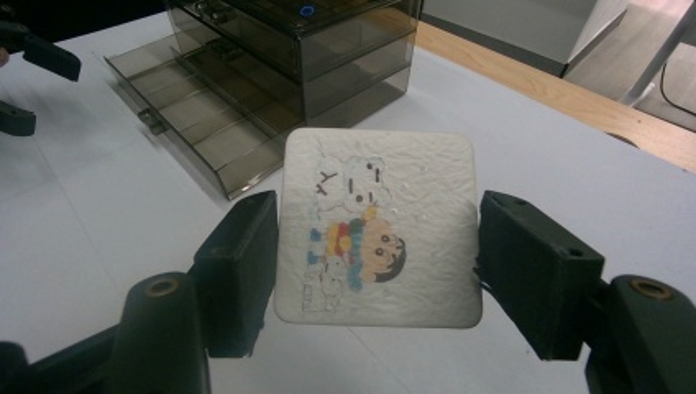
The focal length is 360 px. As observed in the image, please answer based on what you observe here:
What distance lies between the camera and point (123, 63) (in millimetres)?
367

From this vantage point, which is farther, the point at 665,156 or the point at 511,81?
the point at 511,81

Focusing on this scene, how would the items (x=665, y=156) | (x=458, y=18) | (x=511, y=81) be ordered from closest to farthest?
(x=665, y=156) → (x=511, y=81) → (x=458, y=18)

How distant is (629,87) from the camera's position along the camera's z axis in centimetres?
143.5

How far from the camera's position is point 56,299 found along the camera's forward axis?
8.81 inches

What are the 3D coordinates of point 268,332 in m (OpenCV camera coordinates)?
(-0.047, 0.080, 0.210)

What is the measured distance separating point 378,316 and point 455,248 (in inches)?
1.02

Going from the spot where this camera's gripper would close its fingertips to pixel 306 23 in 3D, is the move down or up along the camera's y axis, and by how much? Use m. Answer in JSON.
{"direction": "up", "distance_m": 0.121}

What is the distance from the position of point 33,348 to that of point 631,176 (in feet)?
1.432

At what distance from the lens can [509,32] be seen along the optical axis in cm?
149.8

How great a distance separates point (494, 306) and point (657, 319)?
0.578ft

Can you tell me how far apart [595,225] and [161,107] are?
389mm

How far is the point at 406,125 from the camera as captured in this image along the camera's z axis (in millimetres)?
333

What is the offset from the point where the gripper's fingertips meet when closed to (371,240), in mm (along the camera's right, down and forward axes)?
(-3, 5, -22)

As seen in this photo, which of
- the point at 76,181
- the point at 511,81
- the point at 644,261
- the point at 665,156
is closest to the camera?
the point at 644,261

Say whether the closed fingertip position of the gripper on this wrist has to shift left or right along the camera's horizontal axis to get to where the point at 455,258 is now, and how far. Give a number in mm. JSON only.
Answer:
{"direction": "right", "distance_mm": 19}

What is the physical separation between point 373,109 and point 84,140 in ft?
0.871

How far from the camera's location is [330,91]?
28.0cm

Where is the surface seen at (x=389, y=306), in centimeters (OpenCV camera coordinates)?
(1.0, 2.7, 8.7)

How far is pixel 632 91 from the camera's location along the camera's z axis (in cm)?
131.9

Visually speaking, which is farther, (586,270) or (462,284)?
(462,284)

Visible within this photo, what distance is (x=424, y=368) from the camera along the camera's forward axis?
19.7 centimetres

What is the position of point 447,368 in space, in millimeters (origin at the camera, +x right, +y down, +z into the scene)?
(55, 96, 197)

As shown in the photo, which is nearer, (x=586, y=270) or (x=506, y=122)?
(x=586, y=270)

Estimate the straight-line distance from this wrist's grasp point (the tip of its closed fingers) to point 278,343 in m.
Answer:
0.132

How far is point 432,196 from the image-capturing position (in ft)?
0.314

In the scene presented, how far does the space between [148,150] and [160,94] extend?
0.271 feet
